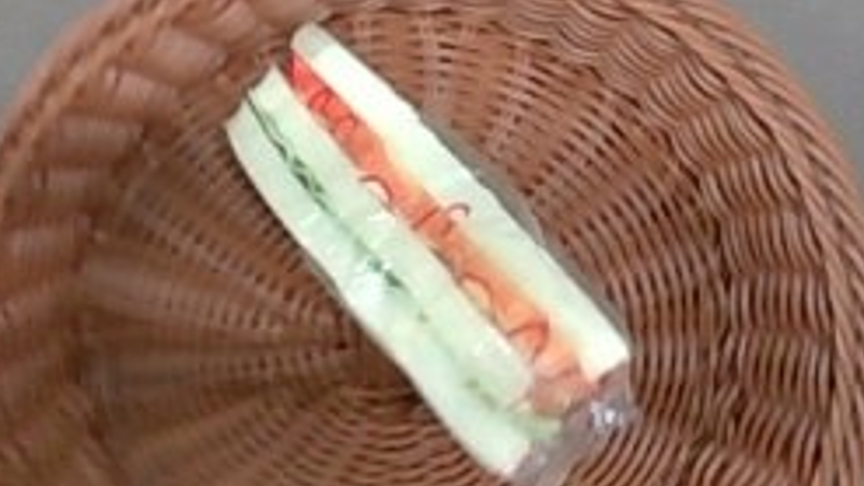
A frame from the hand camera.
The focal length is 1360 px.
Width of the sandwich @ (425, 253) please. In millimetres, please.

Approximately 53 millimetres

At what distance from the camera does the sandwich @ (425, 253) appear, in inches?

Approximately 14.5 inches

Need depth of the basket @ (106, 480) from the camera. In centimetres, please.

Approximately 47.0 centimetres

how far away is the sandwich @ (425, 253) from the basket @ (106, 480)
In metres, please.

Approximately 0.166 metres

